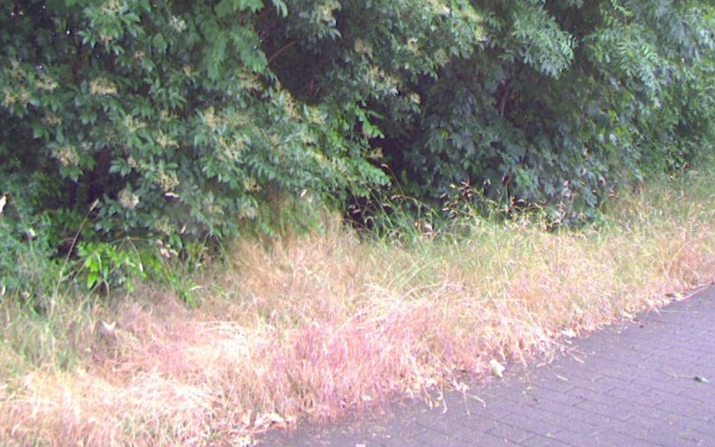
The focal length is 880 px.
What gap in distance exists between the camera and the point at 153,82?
4.63 meters

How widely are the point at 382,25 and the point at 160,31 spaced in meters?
2.09

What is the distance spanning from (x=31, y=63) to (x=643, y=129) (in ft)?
25.5

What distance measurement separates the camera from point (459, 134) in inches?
345

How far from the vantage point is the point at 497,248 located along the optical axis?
667 cm

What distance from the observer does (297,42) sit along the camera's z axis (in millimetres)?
6440

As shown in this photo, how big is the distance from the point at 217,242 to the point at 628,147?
6824mm

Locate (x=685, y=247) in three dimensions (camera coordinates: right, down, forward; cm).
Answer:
(265, 16, 783)

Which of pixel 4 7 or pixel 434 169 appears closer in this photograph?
pixel 4 7

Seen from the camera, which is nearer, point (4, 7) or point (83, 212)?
point (4, 7)

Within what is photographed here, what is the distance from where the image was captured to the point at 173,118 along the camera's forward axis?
5414 millimetres

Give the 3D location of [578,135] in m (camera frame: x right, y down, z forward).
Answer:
(2.19, -0.87, 9.28)

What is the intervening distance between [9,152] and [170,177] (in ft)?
3.23

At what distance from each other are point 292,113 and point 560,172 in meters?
4.58

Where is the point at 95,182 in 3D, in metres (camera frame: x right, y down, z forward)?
(-1.77, -0.25, 5.77)

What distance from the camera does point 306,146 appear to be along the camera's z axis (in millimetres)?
5753

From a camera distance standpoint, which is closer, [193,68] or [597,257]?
[193,68]

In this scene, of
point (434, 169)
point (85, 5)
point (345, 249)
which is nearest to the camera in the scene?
point (85, 5)

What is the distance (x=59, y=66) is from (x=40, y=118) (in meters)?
0.30

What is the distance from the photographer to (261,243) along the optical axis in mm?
6002

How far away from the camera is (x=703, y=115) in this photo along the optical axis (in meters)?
12.9

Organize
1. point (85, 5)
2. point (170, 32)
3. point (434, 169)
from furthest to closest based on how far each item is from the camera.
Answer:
1. point (434, 169)
2. point (170, 32)
3. point (85, 5)

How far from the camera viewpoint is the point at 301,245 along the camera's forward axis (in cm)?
632
